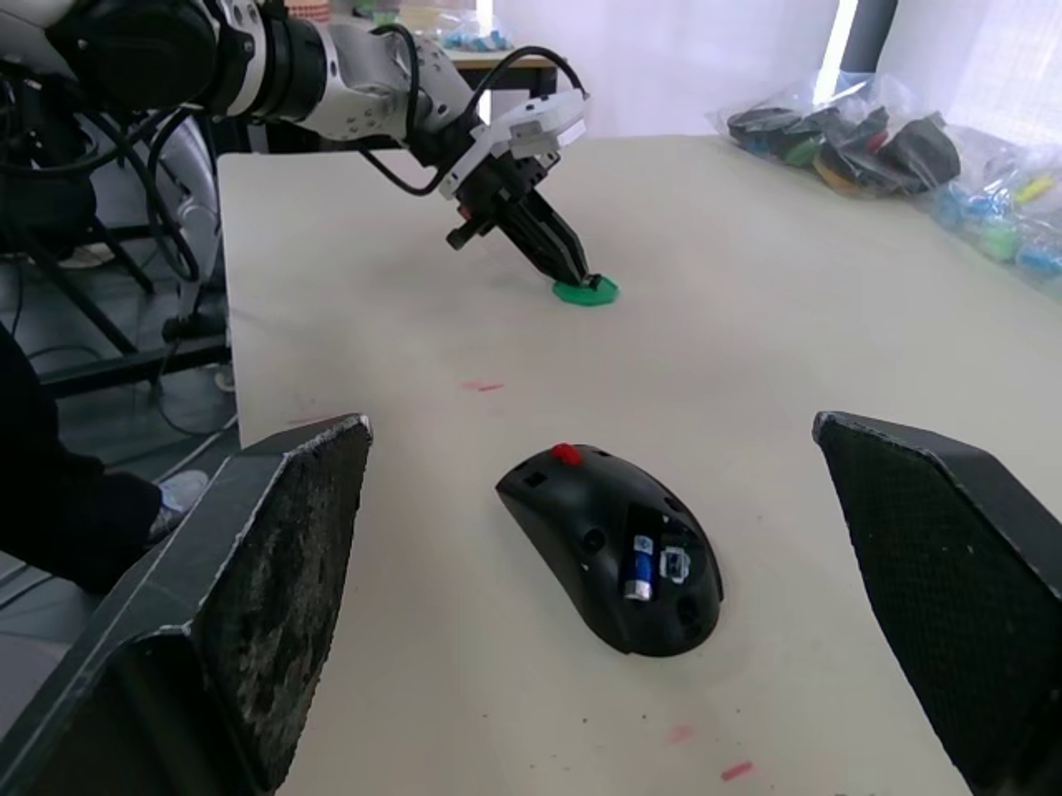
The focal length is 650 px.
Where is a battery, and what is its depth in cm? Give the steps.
Position in the image: (639, 576)
Opposite edges: (638, 599), (642, 536)
Span in pixels = sqrt((642 - 638)**2 + (599 - 536)**2) = 63 px
Physical span ~ 2.4 cm
Distance = focal length * physical span / span in pixels = 650 * 2.4 / 63 = 24.8 cm
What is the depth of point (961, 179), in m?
0.66
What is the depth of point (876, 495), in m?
0.09
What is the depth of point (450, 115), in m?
0.43
